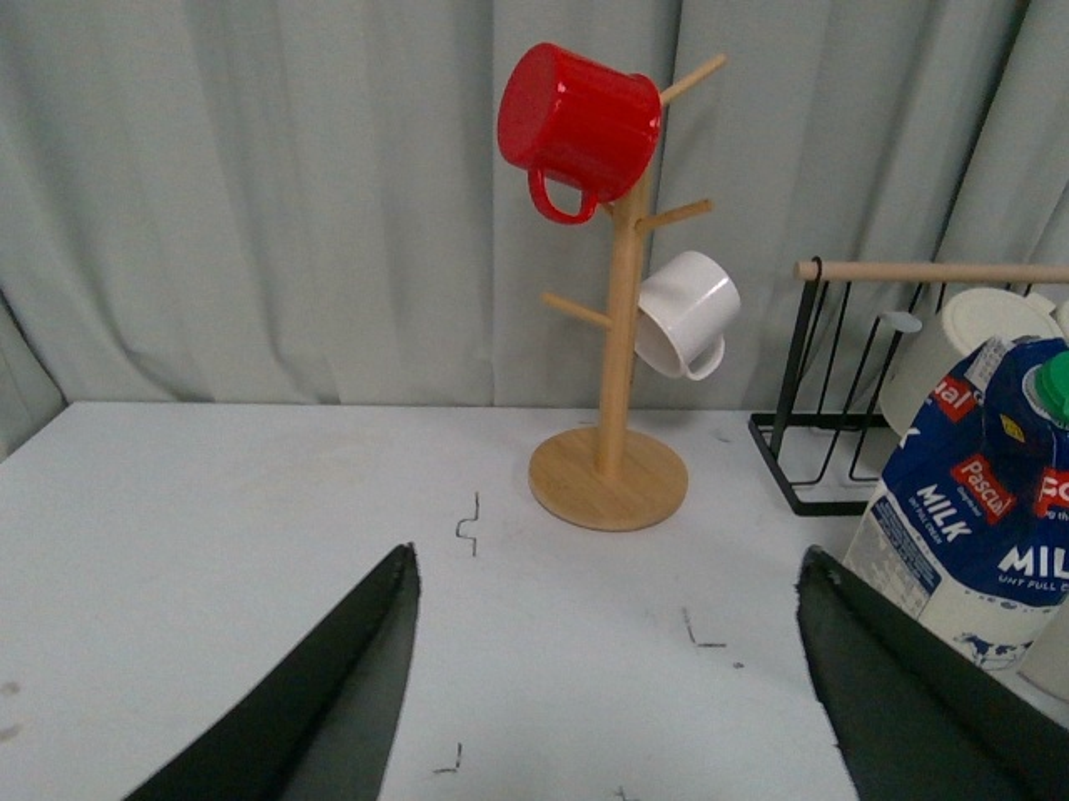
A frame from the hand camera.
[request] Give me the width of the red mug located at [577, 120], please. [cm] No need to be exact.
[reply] 9 cm
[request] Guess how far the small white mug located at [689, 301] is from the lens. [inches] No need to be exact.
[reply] 18 in
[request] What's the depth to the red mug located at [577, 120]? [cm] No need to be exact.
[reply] 34 cm
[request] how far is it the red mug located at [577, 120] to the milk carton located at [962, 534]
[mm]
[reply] 272 mm
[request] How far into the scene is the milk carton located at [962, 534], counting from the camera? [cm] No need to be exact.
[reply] 30 cm
